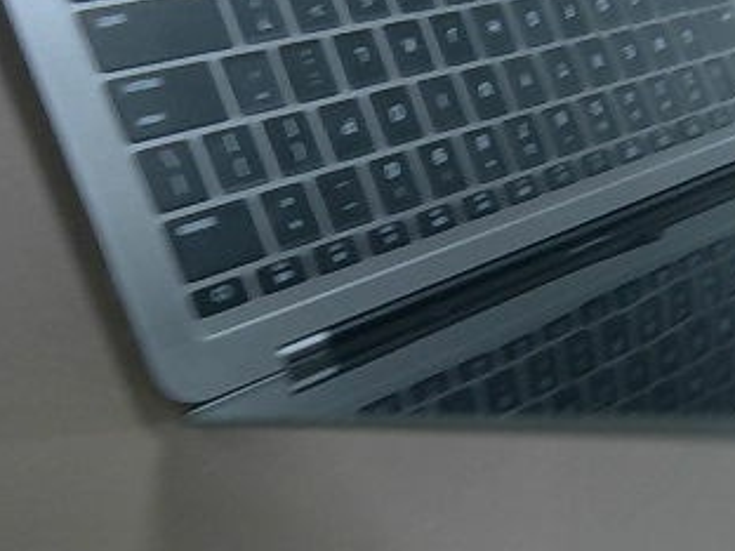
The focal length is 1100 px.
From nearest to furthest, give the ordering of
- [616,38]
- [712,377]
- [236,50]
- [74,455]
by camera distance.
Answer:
[712,377], [74,455], [236,50], [616,38]

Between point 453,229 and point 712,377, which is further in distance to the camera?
point 453,229

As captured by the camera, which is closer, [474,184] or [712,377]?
[712,377]

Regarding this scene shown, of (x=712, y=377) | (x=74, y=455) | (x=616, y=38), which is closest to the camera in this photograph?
(x=712, y=377)

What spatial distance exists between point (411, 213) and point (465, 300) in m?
0.031

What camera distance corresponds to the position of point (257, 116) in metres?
0.294

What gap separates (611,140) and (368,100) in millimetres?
101

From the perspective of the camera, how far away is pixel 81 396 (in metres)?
0.255

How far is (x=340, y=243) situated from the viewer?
0.977 ft

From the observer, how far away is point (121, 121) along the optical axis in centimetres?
27.1

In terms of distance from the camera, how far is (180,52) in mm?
285

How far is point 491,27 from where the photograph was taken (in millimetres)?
353

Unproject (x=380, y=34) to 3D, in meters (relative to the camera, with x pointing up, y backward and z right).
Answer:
(0.071, -0.326, 0.004)

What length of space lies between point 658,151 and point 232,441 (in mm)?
197

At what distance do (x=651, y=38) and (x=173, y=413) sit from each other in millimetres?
234

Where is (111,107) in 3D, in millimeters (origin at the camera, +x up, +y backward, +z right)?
(41, -271, -62)

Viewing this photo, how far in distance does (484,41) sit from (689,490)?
164 millimetres

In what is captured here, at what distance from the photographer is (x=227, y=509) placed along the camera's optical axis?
26.8 cm

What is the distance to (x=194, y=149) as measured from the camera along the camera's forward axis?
0.281 meters

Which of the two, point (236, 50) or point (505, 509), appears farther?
point (505, 509)

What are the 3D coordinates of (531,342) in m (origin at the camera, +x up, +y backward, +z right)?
(-0.015, -0.249, 0.037)

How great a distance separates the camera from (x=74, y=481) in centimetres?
24.9

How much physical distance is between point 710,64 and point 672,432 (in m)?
0.300
